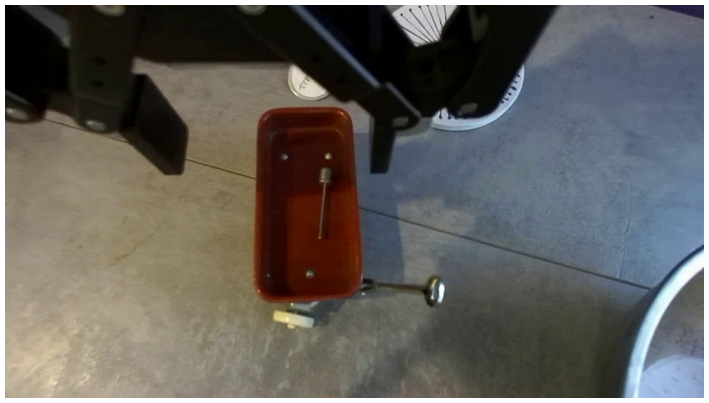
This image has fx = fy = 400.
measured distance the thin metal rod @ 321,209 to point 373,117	10 centimetres
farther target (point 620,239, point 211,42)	Point 620,239
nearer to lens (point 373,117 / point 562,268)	Point 373,117
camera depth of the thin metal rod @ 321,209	21 centimetres
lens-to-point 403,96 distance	11 centimetres
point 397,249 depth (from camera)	23 centimetres
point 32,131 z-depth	24 centimetres
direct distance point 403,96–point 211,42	5 centimetres
